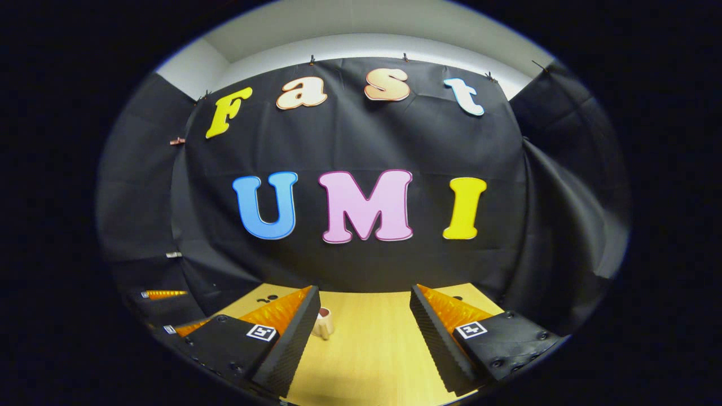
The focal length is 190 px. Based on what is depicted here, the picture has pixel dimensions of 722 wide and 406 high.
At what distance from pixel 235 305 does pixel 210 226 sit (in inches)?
17.04

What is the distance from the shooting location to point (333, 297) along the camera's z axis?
746 mm

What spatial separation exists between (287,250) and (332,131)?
59.2 centimetres

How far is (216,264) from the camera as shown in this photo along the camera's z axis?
66.7 cm

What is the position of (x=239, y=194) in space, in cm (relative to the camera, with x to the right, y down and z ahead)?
(-54.8, -6.9, 67.8)

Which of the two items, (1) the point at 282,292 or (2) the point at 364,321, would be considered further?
(1) the point at 282,292

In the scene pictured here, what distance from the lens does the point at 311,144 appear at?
2.144 ft

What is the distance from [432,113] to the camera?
630 millimetres

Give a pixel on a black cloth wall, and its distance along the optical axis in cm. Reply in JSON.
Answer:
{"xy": [361, 141], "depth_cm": 65.1}

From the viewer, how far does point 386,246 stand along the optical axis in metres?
0.707

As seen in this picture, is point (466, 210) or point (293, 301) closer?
point (293, 301)

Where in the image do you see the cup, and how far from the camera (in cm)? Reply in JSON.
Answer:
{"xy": [324, 323], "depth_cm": 45.4}

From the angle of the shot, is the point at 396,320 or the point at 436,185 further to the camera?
the point at 436,185

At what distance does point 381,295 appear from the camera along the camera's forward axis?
0.747m

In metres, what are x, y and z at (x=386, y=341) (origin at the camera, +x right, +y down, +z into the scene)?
(0.077, 0.476, 0.416)

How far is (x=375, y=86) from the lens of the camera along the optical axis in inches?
24.26

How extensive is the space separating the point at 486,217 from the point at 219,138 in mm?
1349

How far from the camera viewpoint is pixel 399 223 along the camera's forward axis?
694 millimetres

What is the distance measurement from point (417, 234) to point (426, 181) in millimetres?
242
